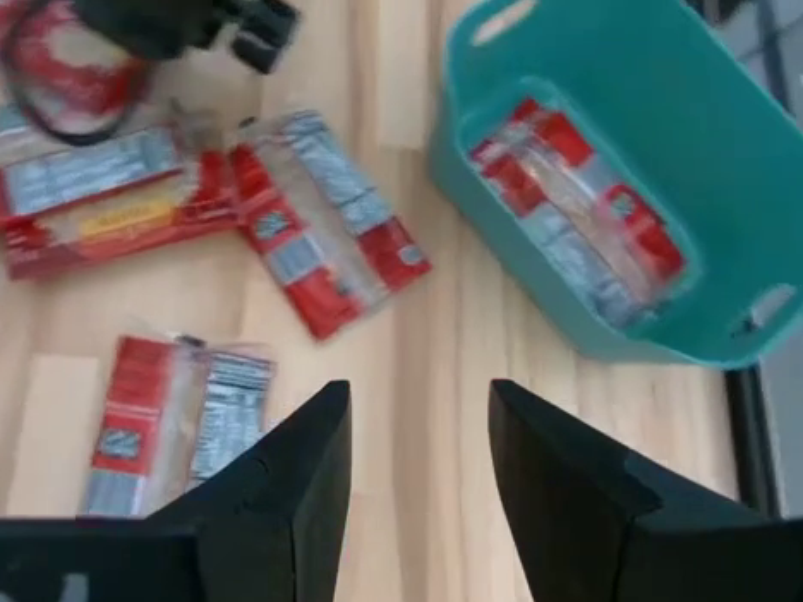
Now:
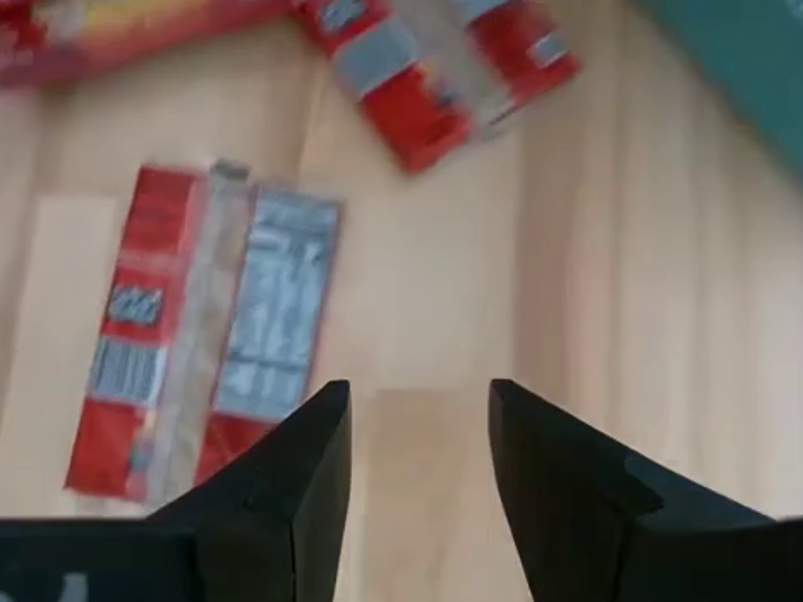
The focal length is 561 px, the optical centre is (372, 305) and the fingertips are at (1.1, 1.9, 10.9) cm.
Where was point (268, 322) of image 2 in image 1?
[220, 451]
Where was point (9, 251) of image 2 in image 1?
[9, 404]
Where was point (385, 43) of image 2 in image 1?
[302, 249]
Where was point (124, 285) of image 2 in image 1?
[112, 428]
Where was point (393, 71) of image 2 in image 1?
[308, 269]
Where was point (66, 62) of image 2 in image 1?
[64, 260]
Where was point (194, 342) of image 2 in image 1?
[166, 469]
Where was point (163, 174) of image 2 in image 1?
[141, 345]
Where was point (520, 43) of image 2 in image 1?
[394, 250]
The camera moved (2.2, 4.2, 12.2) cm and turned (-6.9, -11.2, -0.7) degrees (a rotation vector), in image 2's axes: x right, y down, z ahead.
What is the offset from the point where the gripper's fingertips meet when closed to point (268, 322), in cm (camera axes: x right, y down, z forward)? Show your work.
In image 1: (220, 451)
Lens distortion: small
With the camera's turn undone = (220, 451) rotated by (6.9, 11.2, 0.7) degrees = (334, 376)
Disparity in x = 334 - 268 = 66 px
Pixels from centre = 334 - 372 = -38 px
Depth = (focal length × move right - pixels from centre × move ahead) / disparity = (561 × 2.2 - (-38) × 12.2) / 66 = (1234.2 - (-463.6)) / 66 = 1697.8 / 66 = 25.7 cm
Right of the camera = (x - centre x) × depth / focal length = (268 - 372) × 25.7 / 561 = -4.8 cm
Down from the camera = (y - centre y) × depth / focal length = (322 - 305) × 25.7 / 561 = 0.8 cm
From the fingertips = (right, down, depth) - fingertips = (-4.8, 0.8, 25.7) - (1.1, 1.9, 10.9) = (-5.9, -1.1, 14.8) cm
Would closing now pinch that exact spot? no
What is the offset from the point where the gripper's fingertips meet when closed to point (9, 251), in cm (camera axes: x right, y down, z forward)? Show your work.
In image 1: (9, 404)
Lens distortion: small
With the camera's turn undone = (9, 404) rotated by (6.9, 11.2, 0.7) degrees = (151, 326)
Disparity in x = 151 - 9 = 142 px
Pixels from centre = 151 - 372 = -221 px
Depth = (focal length × move right - pixels from centre × move ahead) / disparity = (561 × 2.2 - (-221) × 12.2) / 142 = (1234.2 - (-2696.2)) / 142 = 3930.4 / 142 = 27.7 cm
Right of the camera ≈ -18.1 cm
Down from the camera ≈ -2.7 cm
From the fingertips = (right, down, depth) - fingertips = (-18.1, -2.7, 27.7) - (1.1, 1.9, 10.9) = (-19.2, -4.6, 16.8) cm
Would closing now pinch that exact spot? no
